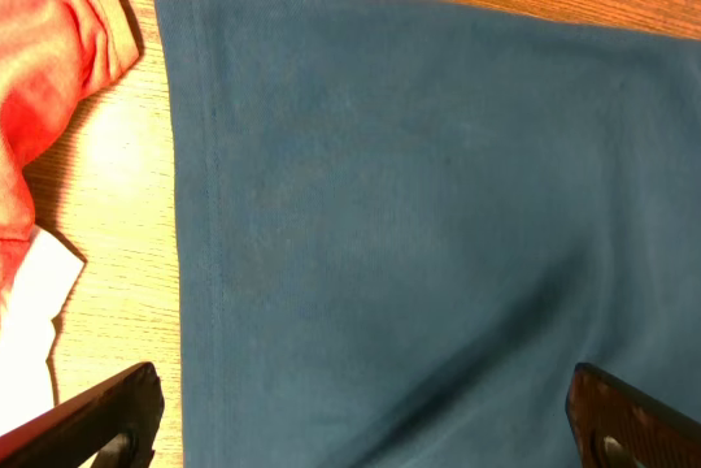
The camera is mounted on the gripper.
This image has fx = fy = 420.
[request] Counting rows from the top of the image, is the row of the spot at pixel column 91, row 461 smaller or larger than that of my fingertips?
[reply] larger
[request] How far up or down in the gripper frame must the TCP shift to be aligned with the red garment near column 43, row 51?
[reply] up 6.4 centimetres
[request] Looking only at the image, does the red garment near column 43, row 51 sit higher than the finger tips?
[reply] yep
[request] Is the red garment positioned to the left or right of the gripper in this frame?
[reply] left
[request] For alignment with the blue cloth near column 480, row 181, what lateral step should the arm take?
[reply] right 6.3 centimetres
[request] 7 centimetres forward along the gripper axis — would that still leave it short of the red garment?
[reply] yep
